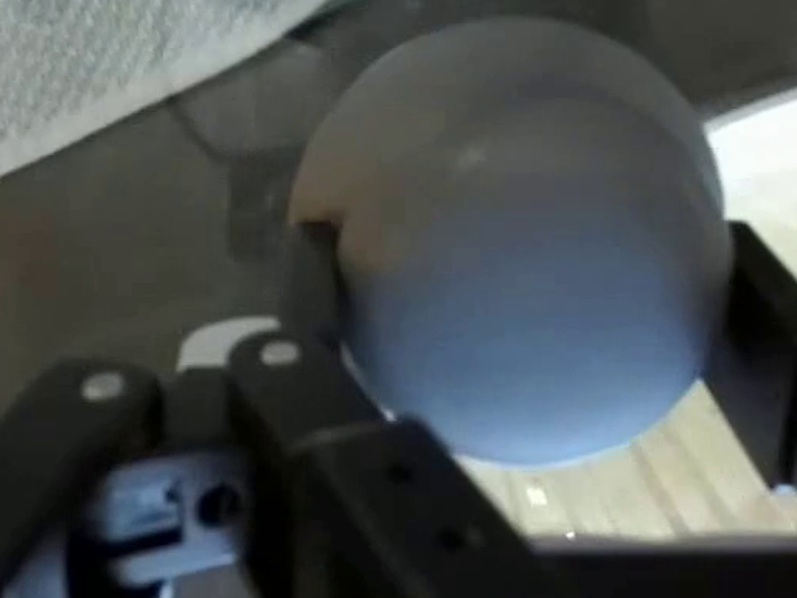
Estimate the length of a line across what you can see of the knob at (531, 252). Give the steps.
Physical size ≈ 6.3 cm
Opposite edges: (437, 31), (615, 448)
Apparent size = sqrt((615 - 437)^2 + (448 - 31)^2) = 453 px
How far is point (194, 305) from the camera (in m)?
0.296
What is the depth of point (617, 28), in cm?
27.9
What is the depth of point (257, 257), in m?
0.293
